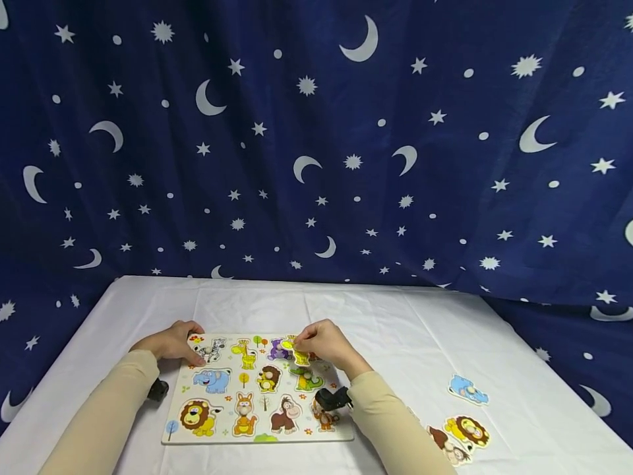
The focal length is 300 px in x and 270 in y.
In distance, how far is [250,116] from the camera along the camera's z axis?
0.56m

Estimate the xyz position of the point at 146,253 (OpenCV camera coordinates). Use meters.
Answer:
(-0.426, 0.044, 0.714)

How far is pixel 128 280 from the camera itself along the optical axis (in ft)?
2.39

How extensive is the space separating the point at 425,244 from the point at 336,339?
1.226 ft

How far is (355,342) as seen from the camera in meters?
0.68

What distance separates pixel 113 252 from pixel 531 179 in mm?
903

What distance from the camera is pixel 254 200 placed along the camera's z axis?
0.68 m

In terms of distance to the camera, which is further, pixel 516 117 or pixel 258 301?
pixel 258 301

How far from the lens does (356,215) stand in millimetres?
708

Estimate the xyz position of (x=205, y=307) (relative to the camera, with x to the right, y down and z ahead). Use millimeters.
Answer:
(-265, 186, 694)

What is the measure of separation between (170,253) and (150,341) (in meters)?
0.31

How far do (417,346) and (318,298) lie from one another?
0.25m

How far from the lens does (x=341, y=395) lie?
48.3 cm

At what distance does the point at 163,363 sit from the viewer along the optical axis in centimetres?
53.1

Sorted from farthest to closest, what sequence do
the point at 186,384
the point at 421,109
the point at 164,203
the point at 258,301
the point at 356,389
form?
the point at 258,301 → the point at 164,203 → the point at 421,109 → the point at 186,384 → the point at 356,389

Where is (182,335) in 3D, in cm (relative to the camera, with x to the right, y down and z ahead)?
(-24.8, 20.2, 53.4)

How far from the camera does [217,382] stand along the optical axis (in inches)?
20.87

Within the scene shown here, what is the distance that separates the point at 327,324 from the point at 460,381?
29.8 centimetres

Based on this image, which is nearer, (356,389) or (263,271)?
(356,389)

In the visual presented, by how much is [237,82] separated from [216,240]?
38.7cm

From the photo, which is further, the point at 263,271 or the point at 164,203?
the point at 263,271

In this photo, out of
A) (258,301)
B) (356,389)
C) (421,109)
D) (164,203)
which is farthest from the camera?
(258,301)

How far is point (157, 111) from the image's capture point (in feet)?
1.76
